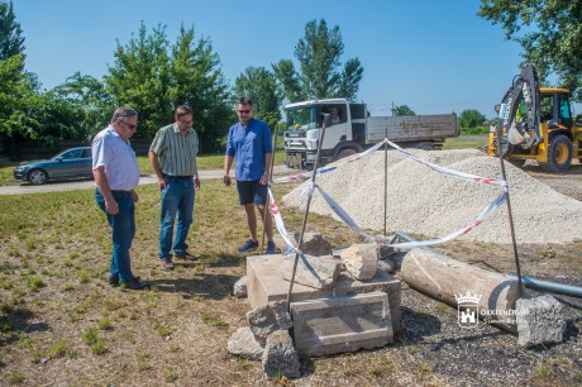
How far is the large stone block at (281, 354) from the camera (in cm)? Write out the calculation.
Edge pixels: (287, 330), (287, 378)
Physical span ≈ 32.4 cm
Span in pixels = 378 − 330 = 48 px
Focal length ≈ 460 px
Depth = focal length × physical span / span in pixels = 460 × 32.4 / 48 = 310.5 cm
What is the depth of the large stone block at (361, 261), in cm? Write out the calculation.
Edge pixels: (340, 258), (378, 258)
Physical span ≈ 30.4 cm
Span in pixels = 378 − 340 = 38 px
Depth = focal length × physical span / span in pixels = 460 × 30.4 / 38 = 368.0 cm
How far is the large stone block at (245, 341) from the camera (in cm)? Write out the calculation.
Edge pixels: (226, 348), (263, 348)
Physical span ≈ 27.4 cm
Span in pixels = 263 − 226 = 37 px
Depth = focal length × physical span / span in pixels = 460 × 27.4 / 37 = 340.6 cm
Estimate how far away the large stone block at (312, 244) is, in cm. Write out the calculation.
Edge pixels: (295, 243), (330, 243)
Physical span ≈ 34.4 cm
Span in pixels = 330 − 295 = 35 px
Depth = focal length × physical span / span in pixels = 460 × 34.4 / 35 = 452.1 cm
